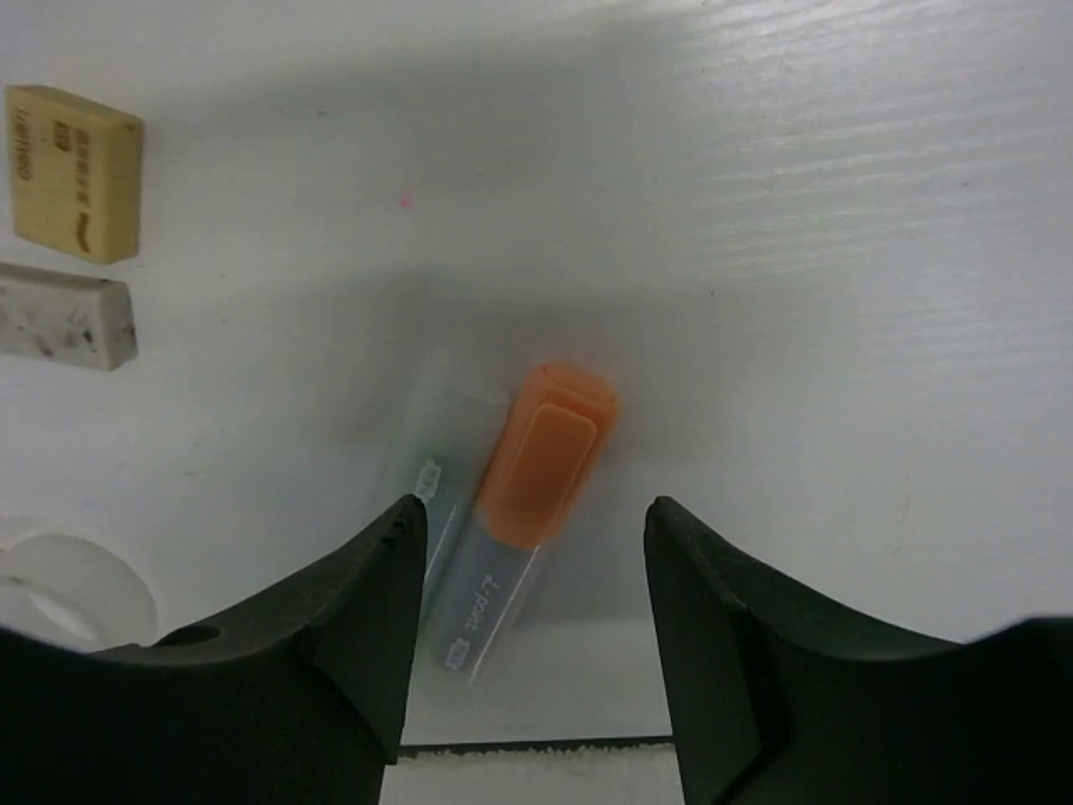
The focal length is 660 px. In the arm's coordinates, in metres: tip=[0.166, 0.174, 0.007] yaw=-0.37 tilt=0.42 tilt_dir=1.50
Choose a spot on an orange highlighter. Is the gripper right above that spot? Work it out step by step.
Orange highlighter: pixel (537, 478)
Going straight down, the gripper lands at: (539, 496)
Error right in the image: about 0.000 m
Error up in the image: about 0.005 m
Image right, in the arm's axes = (cos(yaw), sin(yaw)) = (cos(-0.37), sin(-0.37)) = (0.932, -0.362)
Image up, in the arm's axes = (-sin(yaw), cos(yaw)) = (0.362, 0.932)
Move = error right * image right + error up * image up = 0.000 * (0.932, -0.362) + 0.005 * (0.362, 0.932) = (0.002, 0.005) m
Target = tip + move = (0.166, 0.174) + (0.002, 0.005) = (0.168, 0.179) m
Distance to move = sqrt(0.002^2 + 0.005^2) = 0.005 m
Lined up (within 0.02 m)? 0.005 < 0.02, so yes
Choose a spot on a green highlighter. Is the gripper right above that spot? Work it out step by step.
Green highlighter: pixel (428, 462)
Going straight down, the gripper lands at: (539, 496)
Error right in the image: about -0.029 m
Error up in the image: about 0.003 m
Image right, in the arm's axes = (cos(yaw), sin(yaw)) = (cos(-0.37), sin(-0.37)) = (0.932, -0.362)
Image up, in the arm's axes = (-sin(yaw), cos(yaw)) = (0.362, 0.932)
Move = error right * image right + error up * image up = -0.029 * (0.932, -0.362) + 0.003 * (0.362, 0.932) = (-0.026, 0.013) m
Target = tip + move = (0.166, 0.174) + (-0.026, 0.013) = (0.140, 0.187) m
Distance to move = sqrt((-0.026)^2 + 0.013^2) = 0.029 m
Lined up (within 0.02 m)? 0.029 >= 0.02, so no
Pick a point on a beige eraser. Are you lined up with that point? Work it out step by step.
Beige eraser: pixel (72, 151)
Going straight down, the gripper lands at: (539, 496)
Error right in the image: about -0.096 m
Error up in the image: about 0.076 m
Image right, in the arm's axes = (cos(yaw), sin(yaw)) = (cos(-0.37), sin(-0.37)) = (0.932, -0.362)
Image up, in the arm's axes = (-sin(yaw), cos(yaw)) = (0.362, 0.932)
Move = error right * image right + error up * image up = -0.096 * (0.932, -0.362) + 0.076 * (0.362, 0.932) = (-0.062, 0.106) m
Target = tip + move = (0.166, 0.174) + (-0.062, 0.106) = (0.104, 0.280) m
Distance to move = sqrt((-0.062)^2 + 0.106^2) = 0.123 m
Lined up (within 0.02 m)? 0.123 >= 0.02, so no
